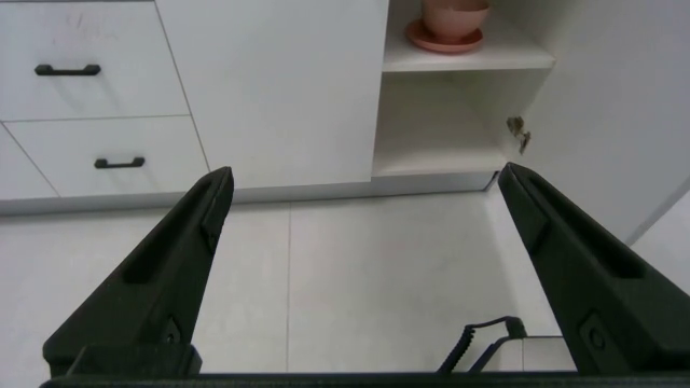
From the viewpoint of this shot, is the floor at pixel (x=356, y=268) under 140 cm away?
yes
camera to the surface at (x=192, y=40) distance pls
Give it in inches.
24.2 in
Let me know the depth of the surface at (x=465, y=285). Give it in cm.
81.3 cm
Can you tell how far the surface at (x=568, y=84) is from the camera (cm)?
71.1 cm
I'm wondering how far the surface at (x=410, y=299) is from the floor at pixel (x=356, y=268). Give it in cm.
14.0 cm
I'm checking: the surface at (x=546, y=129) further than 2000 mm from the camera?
no
